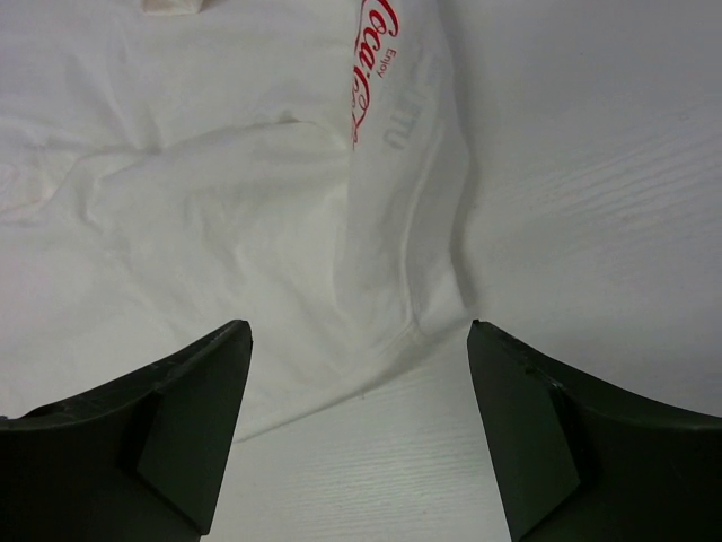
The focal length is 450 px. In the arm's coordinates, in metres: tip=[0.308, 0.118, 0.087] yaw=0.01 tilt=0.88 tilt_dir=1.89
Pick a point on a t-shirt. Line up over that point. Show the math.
T-shirt: at (226, 203)
Spot straight below the gripper: (417, 304)
Offset right in the image ≈ -0.117 m
Offset up in the image ≈ 0.056 m
Image right, in the arm's axes = (cos(yaw), sin(yaw)) = (cos(0.01), sin(0.01)) = (1.000, 0.010)
Image up, in the arm's axes = (-sin(yaw), cos(yaw)) = (-0.010, 1.000)
Move = offset right × image right + offset up × image up = -0.117 × (1.000, 0.010) + 0.056 × (-0.010, 1.000) = (-0.118, 0.055) m
Goal = tip + move = (0.308, 0.118) + (-0.118, 0.055) = (0.190, 0.173) m
Length of the move = √((-0.118)² + 0.055²) = 0.130 m
Lined up before moving (within 0.02 m)? 0.130 ≥ 0.02, so no
